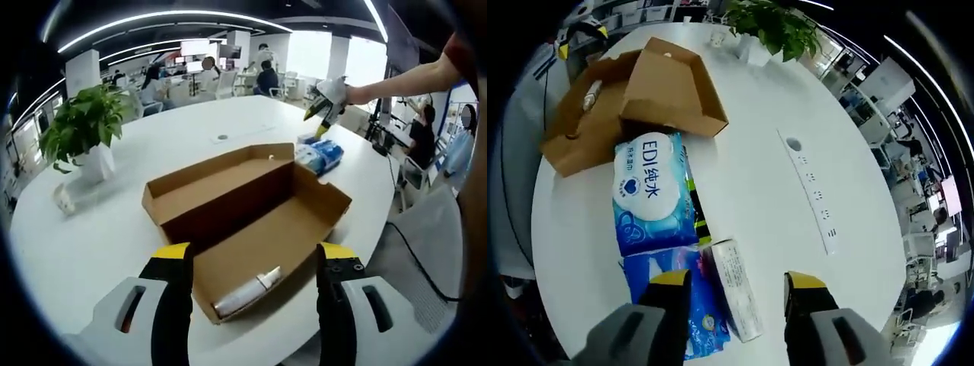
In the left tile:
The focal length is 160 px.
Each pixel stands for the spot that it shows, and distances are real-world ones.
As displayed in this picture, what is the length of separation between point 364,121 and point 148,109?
10.070 feet

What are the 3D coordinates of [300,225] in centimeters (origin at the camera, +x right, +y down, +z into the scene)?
(10.2, 9.8, 31.2)

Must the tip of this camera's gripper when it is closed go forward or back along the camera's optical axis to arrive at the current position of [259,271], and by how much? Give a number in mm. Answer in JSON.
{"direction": "forward", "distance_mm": 113}

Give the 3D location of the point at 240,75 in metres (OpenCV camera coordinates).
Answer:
(-0.256, -2.503, 3.402)

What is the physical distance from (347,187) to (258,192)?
295mm

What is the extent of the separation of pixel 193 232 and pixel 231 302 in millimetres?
127

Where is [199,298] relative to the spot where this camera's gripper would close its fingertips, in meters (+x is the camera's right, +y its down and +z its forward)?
(-0.055, 0.087, 0.015)

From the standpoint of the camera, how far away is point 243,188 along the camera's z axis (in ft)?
0.91

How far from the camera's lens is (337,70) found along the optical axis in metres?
3.59

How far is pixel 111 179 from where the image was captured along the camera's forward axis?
37.7 cm

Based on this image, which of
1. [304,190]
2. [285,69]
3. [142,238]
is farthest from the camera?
[285,69]

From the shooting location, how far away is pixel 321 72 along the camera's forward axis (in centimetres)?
398.4

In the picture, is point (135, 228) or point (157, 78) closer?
point (135, 228)

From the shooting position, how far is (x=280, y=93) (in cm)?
281.7

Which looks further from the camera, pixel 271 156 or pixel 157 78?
pixel 157 78

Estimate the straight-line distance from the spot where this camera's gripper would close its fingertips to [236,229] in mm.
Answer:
184

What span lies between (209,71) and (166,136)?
7.052 ft

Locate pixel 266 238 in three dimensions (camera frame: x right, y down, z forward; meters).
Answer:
(0.030, 0.115, 0.287)

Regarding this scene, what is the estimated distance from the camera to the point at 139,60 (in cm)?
380.4

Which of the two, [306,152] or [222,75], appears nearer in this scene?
[306,152]

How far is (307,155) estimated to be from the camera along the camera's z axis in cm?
40.3

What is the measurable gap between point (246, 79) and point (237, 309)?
4189 mm

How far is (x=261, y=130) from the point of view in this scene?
0.66 metres

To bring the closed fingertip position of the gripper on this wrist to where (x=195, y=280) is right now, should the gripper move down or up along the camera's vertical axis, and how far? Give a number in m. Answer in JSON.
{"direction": "down", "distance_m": 0.114}

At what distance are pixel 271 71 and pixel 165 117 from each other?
2.60 meters

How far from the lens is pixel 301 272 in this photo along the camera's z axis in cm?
23.7

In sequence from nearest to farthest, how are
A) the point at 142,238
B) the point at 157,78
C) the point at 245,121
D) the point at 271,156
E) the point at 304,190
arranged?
the point at 142,238 → the point at 304,190 → the point at 271,156 → the point at 245,121 → the point at 157,78
